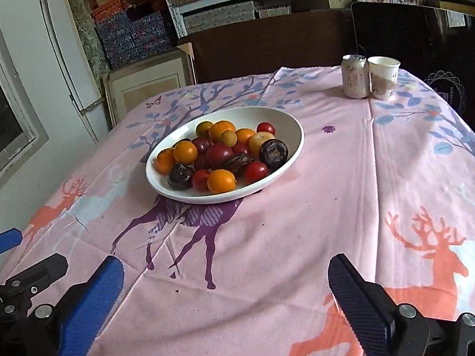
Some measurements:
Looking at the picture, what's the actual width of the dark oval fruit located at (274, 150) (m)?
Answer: roughly 0.040 m
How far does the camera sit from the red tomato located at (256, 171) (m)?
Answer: roughly 0.334 m
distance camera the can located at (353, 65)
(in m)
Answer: roughly 0.448 m
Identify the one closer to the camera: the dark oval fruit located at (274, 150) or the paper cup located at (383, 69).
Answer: the dark oval fruit
